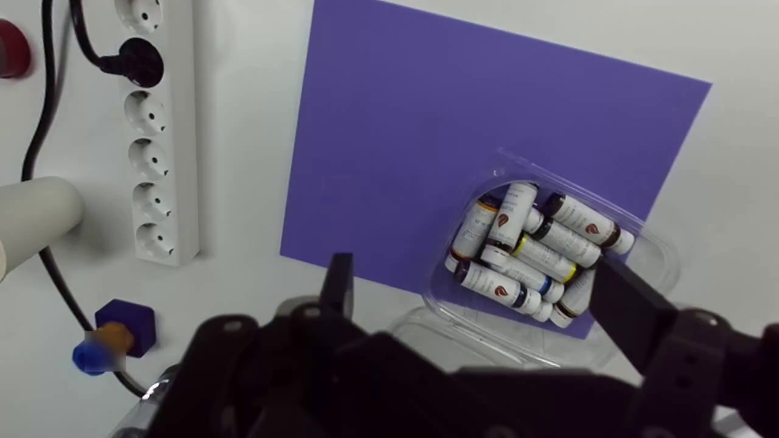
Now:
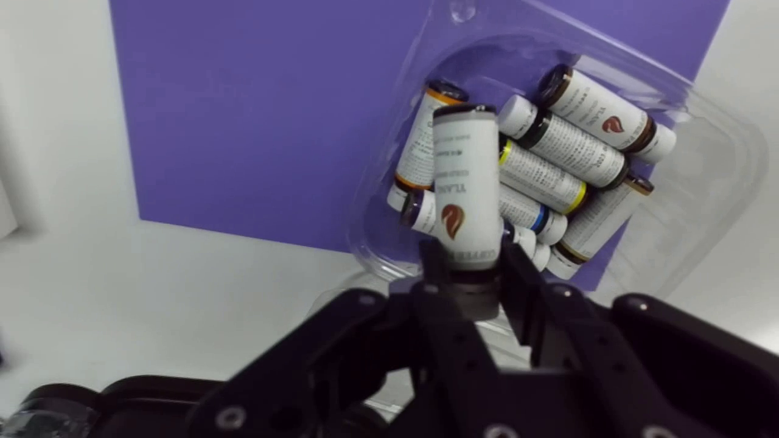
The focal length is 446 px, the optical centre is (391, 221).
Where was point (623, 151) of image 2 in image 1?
[600, 245]
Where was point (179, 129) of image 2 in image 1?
[317, 204]
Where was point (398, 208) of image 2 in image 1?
[452, 270]
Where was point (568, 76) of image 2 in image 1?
[563, 199]
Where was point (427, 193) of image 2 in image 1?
[472, 263]
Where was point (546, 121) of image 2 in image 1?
[549, 224]
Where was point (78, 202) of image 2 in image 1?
[242, 242]
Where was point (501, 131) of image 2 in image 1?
[522, 227]
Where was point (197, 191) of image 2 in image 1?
[320, 242]
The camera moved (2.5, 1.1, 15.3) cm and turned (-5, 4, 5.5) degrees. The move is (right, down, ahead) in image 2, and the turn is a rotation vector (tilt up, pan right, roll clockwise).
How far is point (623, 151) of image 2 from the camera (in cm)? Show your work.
In image 1: (600, 245)
Lens distortion: small
With the camera's turn undone = (600, 245) rotated by (5, -4, -5.5) degrees = (563, 188)
Parallax in x = 563 - 623 = -60 px
Pixels from centre = 563 - 391 = 172 px
Depth = (focal length × move right - pixels from centre × move ahead) / parallax = (446 × 2.5 - 172 × 15.3) / (-60) = (1115 - 2631.6) / (-60) = -1516.6 / (-60) = 25.3 cm
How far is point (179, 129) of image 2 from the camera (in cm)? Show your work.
In image 1: (317, 204)
Lens distortion: small
With the camera's turn undone = (317, 204) rotated by (5, -4, -5.5) degrees = (281, 173)
Parallax in x = 281 - 179 = 102 px
Pixels from centre = 281 - 391 = -110 px
Depth = (focal length × move right - pixels from centre × move ahead) / parallax = (446 × 2.5 - (-110) × 15.3) / 102 = (1115 - (-1683)) / 102 = 2798 / 102 = 27.4 cm
